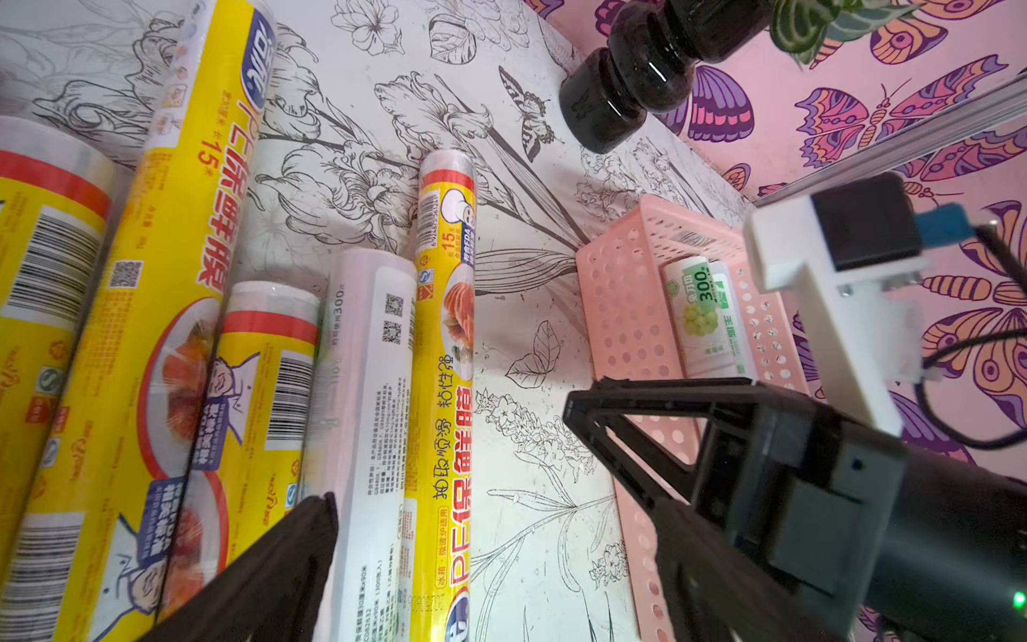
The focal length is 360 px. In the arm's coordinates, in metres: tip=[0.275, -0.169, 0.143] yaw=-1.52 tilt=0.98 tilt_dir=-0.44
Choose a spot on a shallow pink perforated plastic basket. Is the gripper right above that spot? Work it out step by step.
Shallow pink perforated plastic basket: at (665, 232)
Spot straight below the gripper: (383, 493)
Gap right in the picture ≈ 0.222 m
Gap up in the picture ≈ 0.189 m
Picture right, in the arm's axes = (cos(yaw), sin(yaw)) = (cos(-1.52), sin(-1.52)) = (0.051, -0.999)
Picture up, in the arm's axes = (-sin(yaw), cos(yaw)) = (0.999, 0.051)
Move = gap right × picture right + gap up × picture up = 0.222 × (0.051, -0.999) + 0.189 × (0.999, 0.051) = (0.200, -0.212) m
Goal = tip + move = (0.275, -0.169) + (0.200, -0.212) = (0.475, -0.381) m
Length of the move = √(0.200² + (-0.212)²) = 0.291 m
Lined up (within 0.02 m)? 0.291 ≥ 0.02, so no
